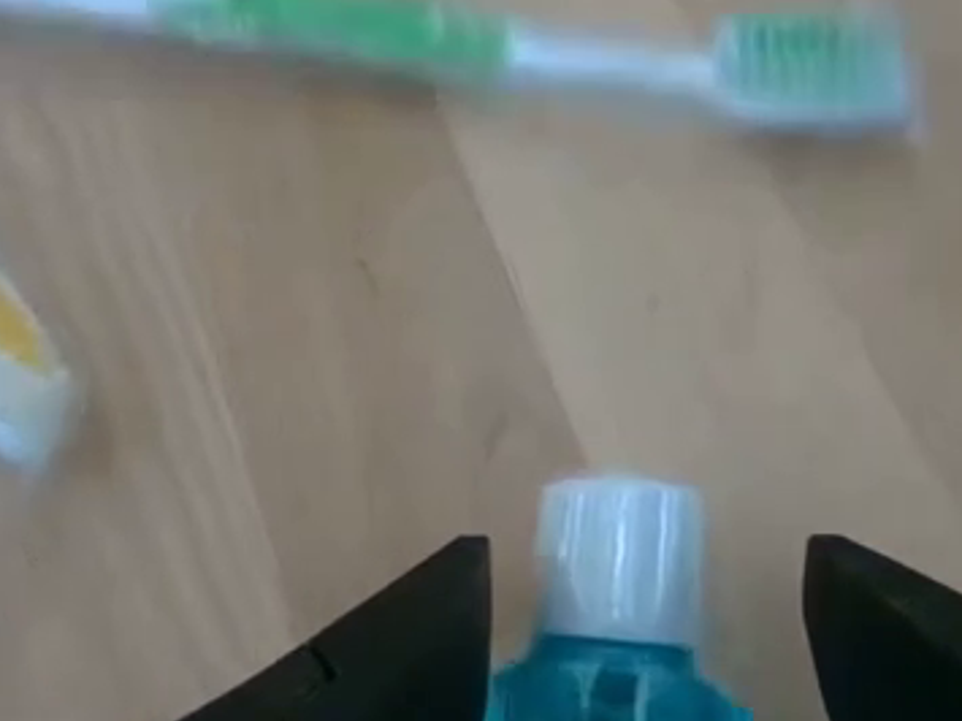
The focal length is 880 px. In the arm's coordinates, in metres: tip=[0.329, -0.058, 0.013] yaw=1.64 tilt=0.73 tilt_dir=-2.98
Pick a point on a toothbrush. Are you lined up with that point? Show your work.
Toothbrush: at (795, 71)
Spot straight below the gripper: (647, 568)
Gap right in the image ≈ 0.025 m
Gap up in the image ≈ 0.076 m
Image right, in the arm's axes = (cos(yaw), sin(yaw)) = (cos(1.64), sin(1.64)) = (-0.069, 0.998)
Image up, in the arm's axes = (-sin(yaw), cos(yaw)) = (-0.998, -0.069)
Move = gap right * image right + gap up * image up = 0.025 * (-0.069, 0.998) + 0.076 * (-0.998, -0.069) = (-0.078, 0.020) m
Goal = tip + move = (0.329, -0.058) + (-0.078, 0.020) = (0.251, -0.038) m
Distance to move = sqrt((-0.078)^2 + 0.020^2) = 0.081 m
Lined up (within 0.02 m)? 0.081 >= 0.02, so no
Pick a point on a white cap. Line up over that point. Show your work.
White cap: at (621, 521)
Spot straight below the gripper: (647, 568)
Gap right in the image ≈ -0.003 m
Gap up in the image ≈ 0.005 m
Image right, in the arm's axes = (cos(yaw), sin(yaw)) = (cos(1.64), sin(1.64)) = (-0.069, 0.998)
Image up, in the arm's axes = (-sin(yaw), cos(yaw)) = (-0.998, -0.069)
Move = gap right * image right + gap up * image up = -0.003 * (-0.069, 0.998) + 0.005 * (-0.998, -0.069) = (-0.005, -0.003) m
Goal = tip + move = (0.329, -0.058) + (-0.005, -0.003) = (0.324, -0.061) m
Distance to move = sqrt((-0.005)^2 + (-0.003)^2) = 0.006 m
Lined up to begin with (within 0.02 m)? 0.006 < 0.02, so yes
